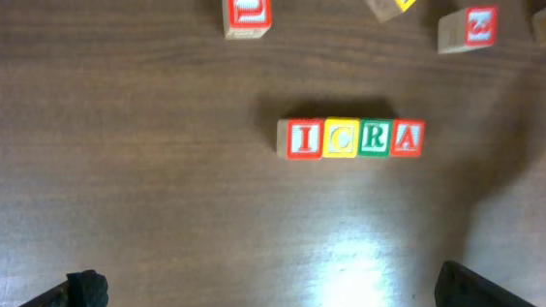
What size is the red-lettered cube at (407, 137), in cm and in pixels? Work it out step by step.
True size ≈ 3.0 cm
Edge pixels: (407, 120), (407, 156)
Size in pixels = 156 − 120 = 36 px
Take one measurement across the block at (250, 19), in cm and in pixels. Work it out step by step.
True size ≈ 3.4 cm
Edge pixels: (224, 19), (271, 19)
Size in pixels = 271 − 224 = 47 px
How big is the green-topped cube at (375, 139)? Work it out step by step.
True size ≈ 3.0 cm
Edge pixels: (374, 156), (377, 120)
Size in pixels = √((377 − 374)² + (156 − 120)²) = 36 px
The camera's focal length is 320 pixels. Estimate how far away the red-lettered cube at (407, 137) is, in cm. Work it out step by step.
Distance = focal length × true size ÷ size in pixels = 320 × 3.0 ÷ 36 = 26.7 cm
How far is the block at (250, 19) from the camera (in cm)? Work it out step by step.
Distance = focal length × true size ÷ size in pixels = 320 × 3.4 ÷ 47 = 23.1 cm
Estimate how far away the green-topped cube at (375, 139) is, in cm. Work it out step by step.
Distance = focal length × true size ÷ size in pixels = 320 × 3.0 ÷ 36 = 26.7 cm
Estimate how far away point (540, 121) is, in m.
0.331
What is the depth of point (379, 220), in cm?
31.0
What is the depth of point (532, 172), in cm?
34.1
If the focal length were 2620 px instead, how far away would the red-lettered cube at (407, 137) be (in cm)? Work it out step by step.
Distance = focal length × true size ÷ size in pixels = 2620 × 3.0 ÷ 36 = 218.3 cm
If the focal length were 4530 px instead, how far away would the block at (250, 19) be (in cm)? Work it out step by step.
Distance = focal length × true size ÷ size in pixels = 4530 × 3.4 ÷ 47 = 327.7 cm
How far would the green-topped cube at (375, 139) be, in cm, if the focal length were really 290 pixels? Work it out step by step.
Distance = focal length × true size ÷ size in pixels = 290 × 3.0 ÷ 36 = 24.2 cm
